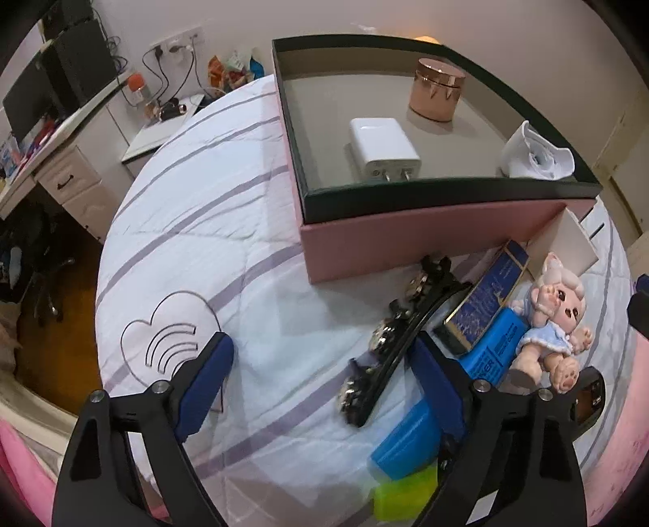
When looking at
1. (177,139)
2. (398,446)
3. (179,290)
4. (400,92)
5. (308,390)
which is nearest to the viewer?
(398,446)

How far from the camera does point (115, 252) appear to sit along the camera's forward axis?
0.138 m

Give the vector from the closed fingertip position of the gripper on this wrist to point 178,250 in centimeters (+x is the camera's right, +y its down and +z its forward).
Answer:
(-8.5, -4.5, 0.4)

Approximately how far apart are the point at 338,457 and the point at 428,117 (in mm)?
264

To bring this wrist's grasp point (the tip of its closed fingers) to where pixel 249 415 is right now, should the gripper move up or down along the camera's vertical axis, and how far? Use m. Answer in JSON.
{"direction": "down", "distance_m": 0.032}

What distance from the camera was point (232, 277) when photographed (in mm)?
126

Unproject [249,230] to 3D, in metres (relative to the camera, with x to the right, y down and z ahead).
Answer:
(-0.040, -0.021, 0.140)

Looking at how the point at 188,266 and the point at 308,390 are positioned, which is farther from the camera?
the point at 188,266

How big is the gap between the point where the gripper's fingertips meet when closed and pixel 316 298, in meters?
0.022

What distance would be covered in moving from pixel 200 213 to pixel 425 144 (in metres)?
0.176

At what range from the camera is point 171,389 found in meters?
0.066

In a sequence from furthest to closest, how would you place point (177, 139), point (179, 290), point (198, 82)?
point (198, 82), point (177, 139), point (179, 290)

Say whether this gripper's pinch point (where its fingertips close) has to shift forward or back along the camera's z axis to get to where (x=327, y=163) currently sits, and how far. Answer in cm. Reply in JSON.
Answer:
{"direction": "forward", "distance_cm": 3.0}

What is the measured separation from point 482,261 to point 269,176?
0.148 metres

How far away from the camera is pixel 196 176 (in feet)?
0.539

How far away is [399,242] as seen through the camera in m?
0.104

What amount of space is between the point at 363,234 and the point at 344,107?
0.171 meters

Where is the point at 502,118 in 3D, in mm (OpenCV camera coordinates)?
(199, -160, 179)

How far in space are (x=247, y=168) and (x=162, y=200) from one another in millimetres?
69

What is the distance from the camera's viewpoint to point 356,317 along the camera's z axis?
0.378ft

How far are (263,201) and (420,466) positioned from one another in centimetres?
16.6

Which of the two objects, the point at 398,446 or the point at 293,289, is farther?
the point at 293,289

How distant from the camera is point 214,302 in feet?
0.391

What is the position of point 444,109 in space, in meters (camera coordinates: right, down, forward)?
(0.116, -0.146, 0.176)

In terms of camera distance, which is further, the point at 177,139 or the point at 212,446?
the point at 177,139

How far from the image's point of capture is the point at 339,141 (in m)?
0.172

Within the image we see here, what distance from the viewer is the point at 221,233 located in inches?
5.47
